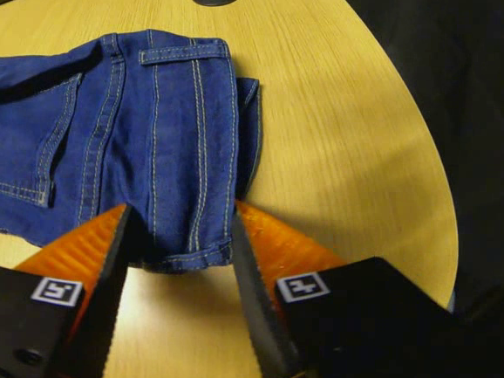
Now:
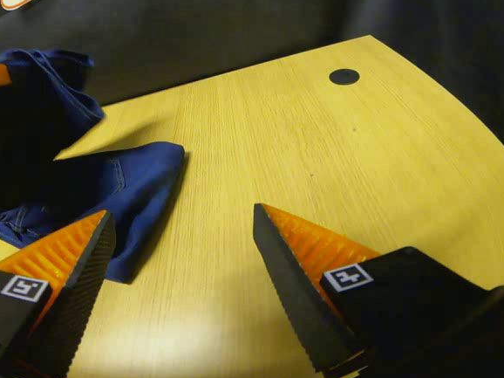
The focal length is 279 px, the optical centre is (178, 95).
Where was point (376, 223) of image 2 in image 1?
hidden
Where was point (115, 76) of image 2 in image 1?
out of view
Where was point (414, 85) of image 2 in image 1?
[324, 33]
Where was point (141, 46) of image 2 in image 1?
out of view
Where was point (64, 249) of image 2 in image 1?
on the gripper
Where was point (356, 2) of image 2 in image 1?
out of view
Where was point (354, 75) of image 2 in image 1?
out of view
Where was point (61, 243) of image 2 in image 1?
on the gripper
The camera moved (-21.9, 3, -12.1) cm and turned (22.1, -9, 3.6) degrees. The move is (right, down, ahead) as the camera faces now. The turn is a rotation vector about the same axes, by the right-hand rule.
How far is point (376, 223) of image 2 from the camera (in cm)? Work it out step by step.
Same point in image 1: hidden, so can't triangulate
Depth: about 20.0 cm
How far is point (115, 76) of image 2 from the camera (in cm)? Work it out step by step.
Same point in image 1: out of view, so can't triangulate
Depth: about 61.8 cm
